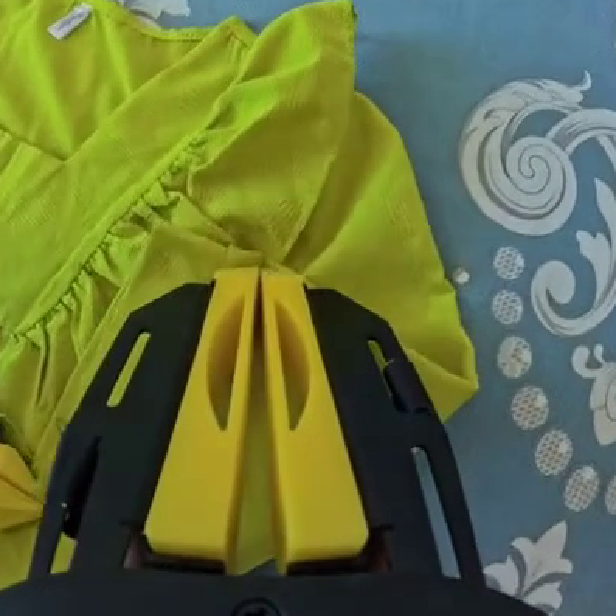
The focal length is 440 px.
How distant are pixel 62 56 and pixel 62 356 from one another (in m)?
0.21

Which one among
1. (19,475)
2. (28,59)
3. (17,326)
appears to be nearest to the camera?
(19,475)

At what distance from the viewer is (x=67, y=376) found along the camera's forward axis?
7.98 inches

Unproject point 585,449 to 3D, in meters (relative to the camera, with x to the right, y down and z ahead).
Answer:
(0.134, 0.068, 0.180)

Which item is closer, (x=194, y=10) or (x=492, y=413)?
(x=492, y=413)

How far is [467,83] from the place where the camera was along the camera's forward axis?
0.713 ft

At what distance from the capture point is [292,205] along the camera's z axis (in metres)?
0.19

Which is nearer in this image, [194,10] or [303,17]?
[303,17]

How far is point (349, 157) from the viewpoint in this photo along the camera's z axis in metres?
0.19

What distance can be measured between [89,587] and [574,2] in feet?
1.20

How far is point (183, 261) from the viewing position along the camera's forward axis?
0.604 feet

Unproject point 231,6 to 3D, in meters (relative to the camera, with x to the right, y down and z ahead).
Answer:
(-0.046, -0.197, 0.241)

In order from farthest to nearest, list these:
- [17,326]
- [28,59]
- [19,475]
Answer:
[28,59] > [17,326] > [19,475]

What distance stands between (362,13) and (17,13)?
28.4cm

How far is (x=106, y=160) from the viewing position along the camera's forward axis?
22.0 cm

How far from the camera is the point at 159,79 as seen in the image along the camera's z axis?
0.736 ft

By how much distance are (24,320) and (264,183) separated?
15.4 cm

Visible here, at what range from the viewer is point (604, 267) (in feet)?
0.64

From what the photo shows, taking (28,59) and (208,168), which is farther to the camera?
(28,59)

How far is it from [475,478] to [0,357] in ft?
0.83

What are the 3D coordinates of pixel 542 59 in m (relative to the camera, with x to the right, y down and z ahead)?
(0.145, -0.145, 0.216)

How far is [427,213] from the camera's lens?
0.21m

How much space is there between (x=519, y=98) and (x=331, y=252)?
146 millimetres
